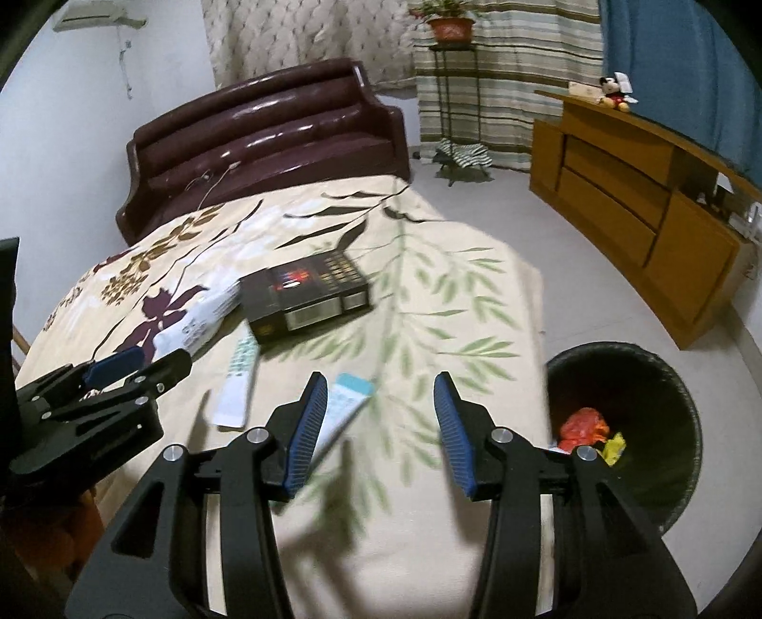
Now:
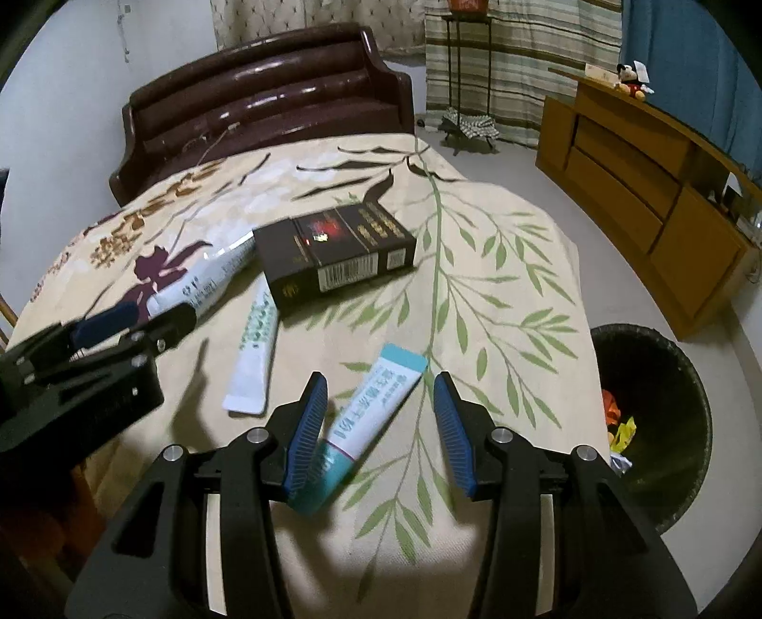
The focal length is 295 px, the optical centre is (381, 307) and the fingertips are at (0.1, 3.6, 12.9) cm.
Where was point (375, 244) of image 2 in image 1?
[335, 289]
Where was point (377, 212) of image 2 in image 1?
[341, 259]
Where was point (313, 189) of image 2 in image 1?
[295, 237]
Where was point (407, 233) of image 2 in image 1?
[365, 277]
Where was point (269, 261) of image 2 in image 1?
[249, 306]
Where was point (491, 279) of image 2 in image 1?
[439, 313]
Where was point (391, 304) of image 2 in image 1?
[350, 340]
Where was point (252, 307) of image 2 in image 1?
[238, 344]
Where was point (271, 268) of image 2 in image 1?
[250, 312]
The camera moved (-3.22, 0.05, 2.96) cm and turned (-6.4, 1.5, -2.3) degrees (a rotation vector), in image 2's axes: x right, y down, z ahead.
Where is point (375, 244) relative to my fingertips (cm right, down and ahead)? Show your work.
Same point in image 1: (335, 289)
Lens distortion: small
Corrected for the turn = (335, 289) rotated by (6.4, -1.5, 2.3) degrees = (328, 253)
Disparity in x = 328 - 375 = -47 px
Pixels from centre = 328 - 381 = -53 px
Depth = (focal length × move right - pixels from centre × move ahead) / disparity = (295 × (-3.22) - (-53) × 2.96) / (-47) = (-949.9 - (-156.88)) / (-47) = -793.02 / (-47) = 16.9 cm
Right of the camera = (x - centre x) × depth / focal length = (375 - 381) × 16.9 / 295 = -0.3 cm
Down from the camera = (y - centre y) × depth / focal length = (244 - 307) × 16.9 / 295 = -3.6 cm
From the fingertips = (right, down, depth) - fingertips = (-0.3, -3.6, 16.9) - (0.1, 3.6, 12.9) = (-0.4, -7.2, 4.0) cm
Is that point where the fingertips would close? no
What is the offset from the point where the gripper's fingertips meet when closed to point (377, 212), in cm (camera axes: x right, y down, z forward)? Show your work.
Same point in image 1: (341, 259)
Lens distortion: small
Corrected for the turn = (341, 259) rotated by (6.4, -1.5, 2.3) degrees = (335, 222)
Disparity in x = 335 - 377 = -42 px
Pixels from centre = 335 - 381 = -46 px
Depth = (focal length × move right - pixels from centre × move ahead) / disparity = (295 × (-3.22) - (-46) × 2.96) / (-42) = (-949.9 - (-136.16)) / (-42) = -813.74 / (-42) = 19.4 cm
Right of the camera ≈ -0.3 cm
Down from the camera ≈ -6.5 cm
From the fingertips = (right, down, depth) - fingertips = (-0.3, -6.5, 19.4) - (0.1, 3.6, 12.9) = (-0.4, -10.1, 6.5) cm
Is that point where the fingertips would close? no
